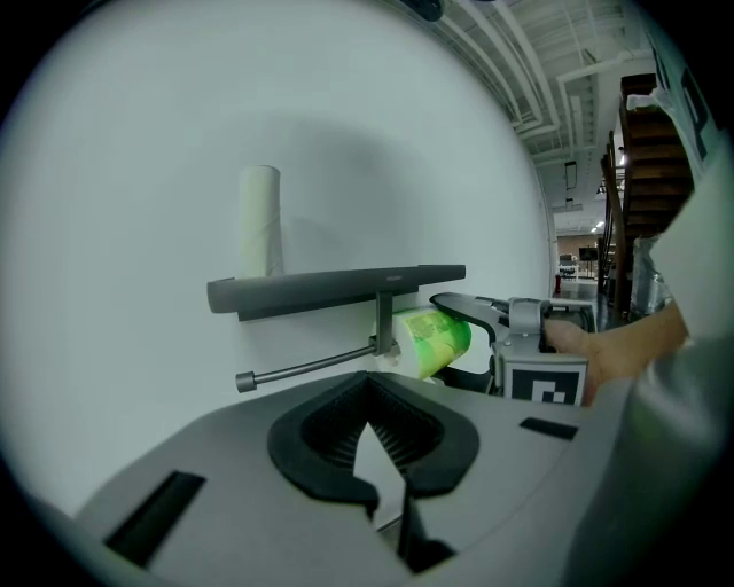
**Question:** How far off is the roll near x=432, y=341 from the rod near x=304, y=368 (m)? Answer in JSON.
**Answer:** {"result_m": 0.130}

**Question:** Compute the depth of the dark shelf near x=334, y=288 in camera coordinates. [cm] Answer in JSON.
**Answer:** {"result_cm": 12.7}

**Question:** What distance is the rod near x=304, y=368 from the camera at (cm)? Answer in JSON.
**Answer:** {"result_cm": 14.2}

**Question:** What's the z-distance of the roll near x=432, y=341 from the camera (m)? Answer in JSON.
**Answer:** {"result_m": 0.173}

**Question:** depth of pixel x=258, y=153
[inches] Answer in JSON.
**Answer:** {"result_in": 6.3}

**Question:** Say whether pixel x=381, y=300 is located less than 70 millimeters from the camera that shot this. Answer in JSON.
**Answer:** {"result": false}

